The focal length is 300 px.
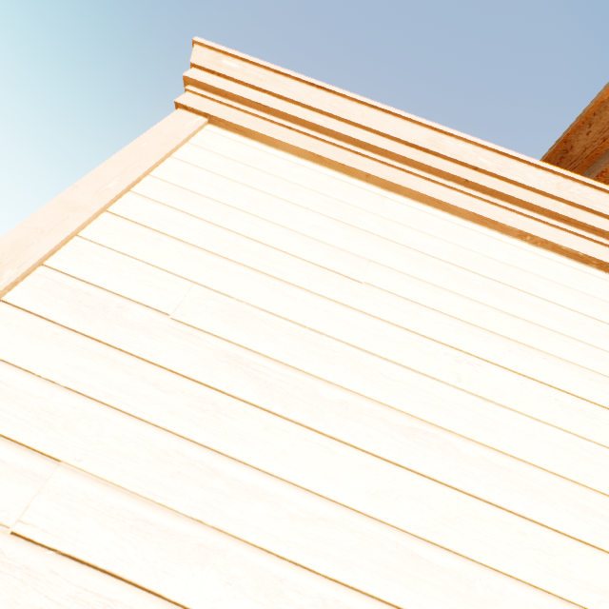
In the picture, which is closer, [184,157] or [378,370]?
[378,370]

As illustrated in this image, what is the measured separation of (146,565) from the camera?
2.41ft

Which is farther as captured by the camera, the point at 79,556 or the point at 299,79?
the point at 299,79

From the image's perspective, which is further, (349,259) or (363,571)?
(349,259)

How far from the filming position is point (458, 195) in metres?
1.72

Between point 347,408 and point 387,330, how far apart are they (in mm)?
365

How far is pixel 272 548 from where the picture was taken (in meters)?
0.79

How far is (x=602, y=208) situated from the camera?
1.75 m

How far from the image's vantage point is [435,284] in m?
1.40

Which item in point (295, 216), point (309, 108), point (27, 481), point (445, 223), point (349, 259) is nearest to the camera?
point (27, 481)

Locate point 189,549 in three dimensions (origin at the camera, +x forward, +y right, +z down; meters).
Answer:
(0.76, -0.29, 0.61)

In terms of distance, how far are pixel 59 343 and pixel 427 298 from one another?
1.39m

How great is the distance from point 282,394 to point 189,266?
24.6 inches

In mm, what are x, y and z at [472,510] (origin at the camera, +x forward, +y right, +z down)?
(922, 509, 624)

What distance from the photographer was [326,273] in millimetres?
1320

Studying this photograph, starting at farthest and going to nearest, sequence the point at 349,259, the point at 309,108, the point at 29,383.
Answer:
1. the point at 309,108
2. the point at 349,259
3. the point at 29,383

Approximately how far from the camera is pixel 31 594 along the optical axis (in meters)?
0.68

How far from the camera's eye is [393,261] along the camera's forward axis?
143 cm

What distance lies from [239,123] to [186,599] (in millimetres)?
2000

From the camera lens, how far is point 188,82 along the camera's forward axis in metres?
1.82

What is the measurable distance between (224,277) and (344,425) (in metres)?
0.71

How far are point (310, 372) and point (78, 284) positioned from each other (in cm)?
89

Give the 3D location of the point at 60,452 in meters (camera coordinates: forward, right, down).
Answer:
(0.82, -0.66, 0.40)
